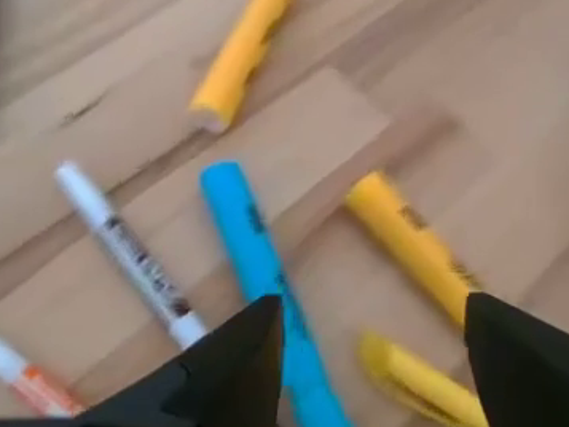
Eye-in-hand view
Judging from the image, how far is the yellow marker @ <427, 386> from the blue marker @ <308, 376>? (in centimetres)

I get 4.5 cm.

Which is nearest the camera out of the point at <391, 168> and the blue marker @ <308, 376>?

The blue marker @ <308, 376>.

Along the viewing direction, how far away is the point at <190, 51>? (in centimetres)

The point at <190, 51> sits about 24.4 cm away.

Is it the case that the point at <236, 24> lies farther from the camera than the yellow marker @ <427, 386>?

Yes

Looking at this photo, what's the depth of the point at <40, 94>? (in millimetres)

The point at <40, 94> sits about 234 mm away.

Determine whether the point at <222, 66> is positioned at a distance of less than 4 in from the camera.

No

